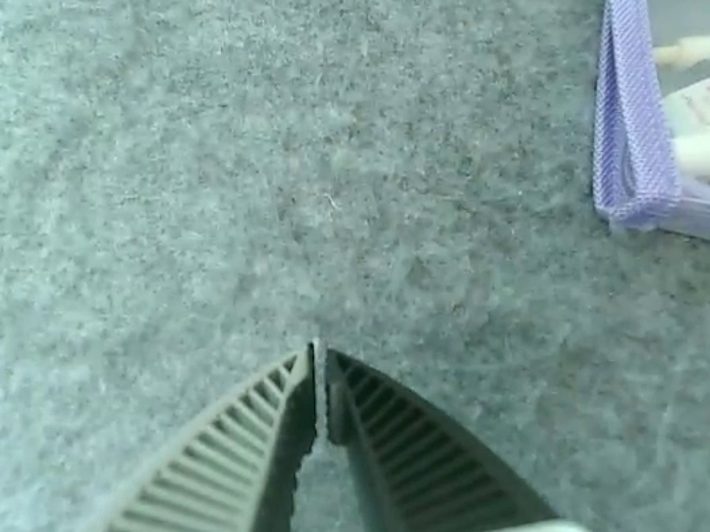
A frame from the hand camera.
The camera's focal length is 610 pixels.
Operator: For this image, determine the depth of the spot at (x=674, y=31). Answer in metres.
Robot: About 0.204 metres from the camera.
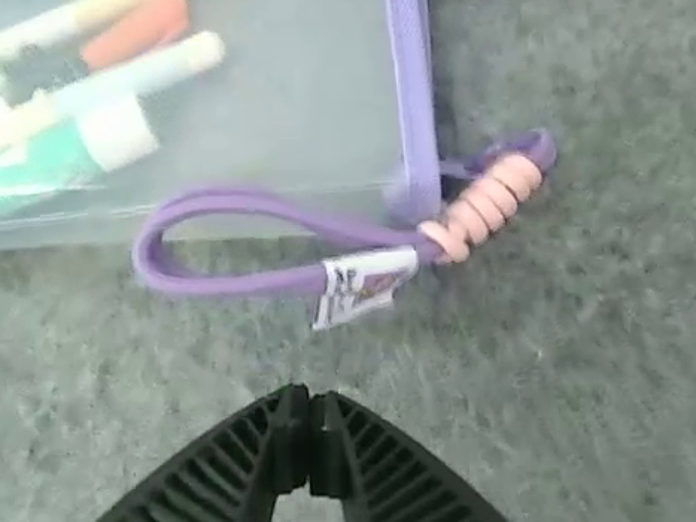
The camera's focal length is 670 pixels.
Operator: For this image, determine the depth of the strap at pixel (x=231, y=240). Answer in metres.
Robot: About 0.234 metres from the camera.
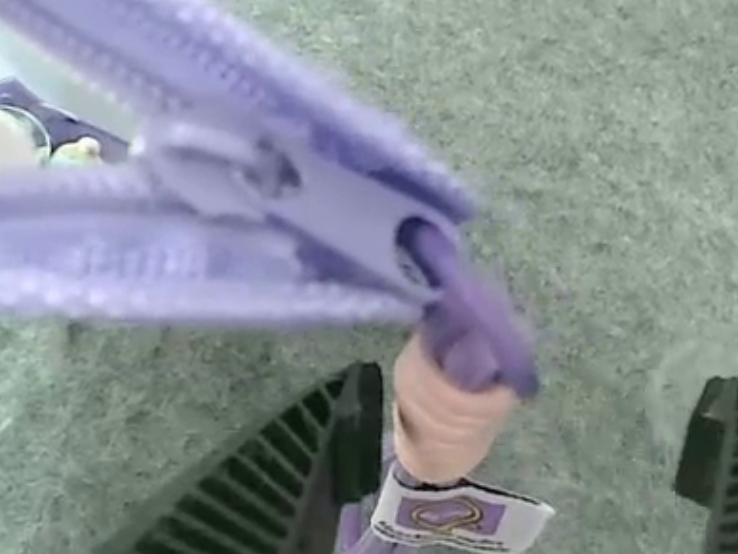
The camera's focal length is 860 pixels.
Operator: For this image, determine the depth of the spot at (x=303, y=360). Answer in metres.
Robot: About 0.257 metres from the camera.
